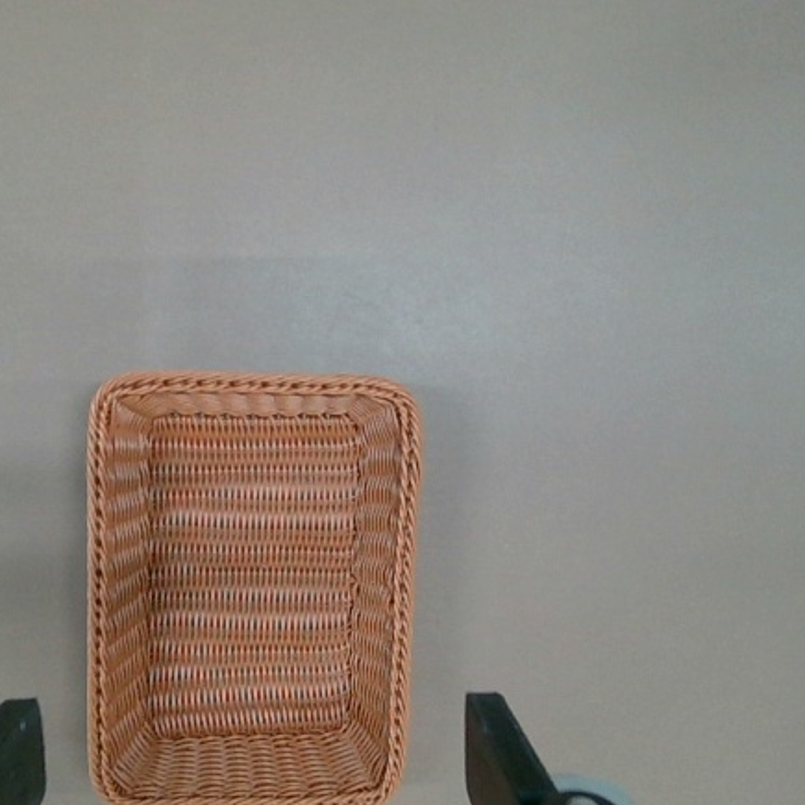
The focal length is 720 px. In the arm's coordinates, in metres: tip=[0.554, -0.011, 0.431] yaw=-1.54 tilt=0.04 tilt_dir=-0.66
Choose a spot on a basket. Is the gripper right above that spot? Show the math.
Basket: pixel (254, 498)
Spot straight below the gripper: (271, 476)
Gap right in the picture ≈ -0.014 m
Gap up in the picture ≈ -0.019 m
Picture right, in the arm's axes = (cos(yaw), sin(yaw)) = (cos(-1.54), sin(-1.54)) = (0.031, -1.000)
Picture up, in the arm's axes = (-sin(yaw), cos(yaw)) = (1.000, 0.031)
Move = gap right · picture right + gap up · picture up = -0.014 · (0.031, -1.000) + (-0.019) · (1.000, 0.031) = (-0.019, 0.013) m
New position = tip + move = (0.554, -0.011) + (-0.019, 0.013) = (0.535, 0.002) m
Distance to move = √((-0.019)² + 0.013²) = 0.023 m
Lined up (within 0.02 m)? 0.023 ≥ 0.02, so no
